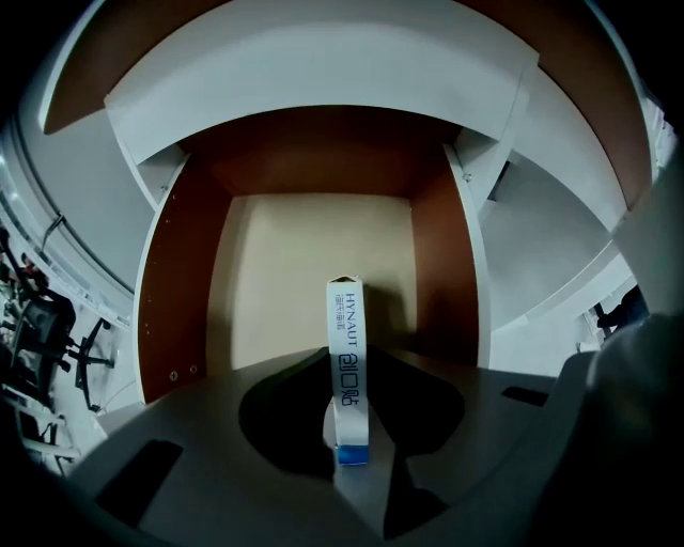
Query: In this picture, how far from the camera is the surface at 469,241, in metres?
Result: 0.102 m
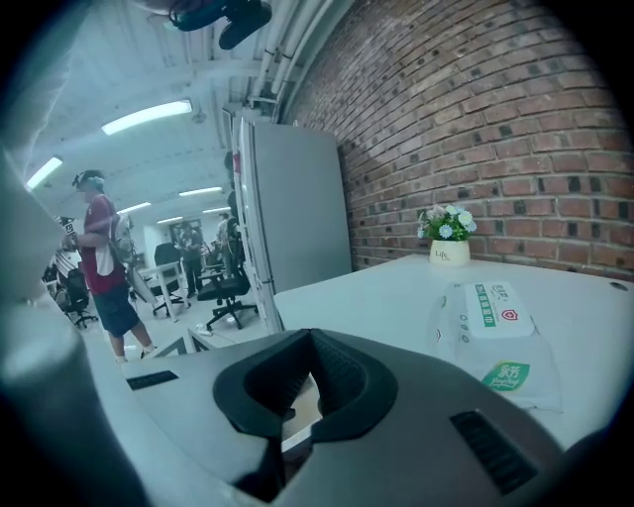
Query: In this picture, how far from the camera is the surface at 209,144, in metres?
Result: 2.005 m
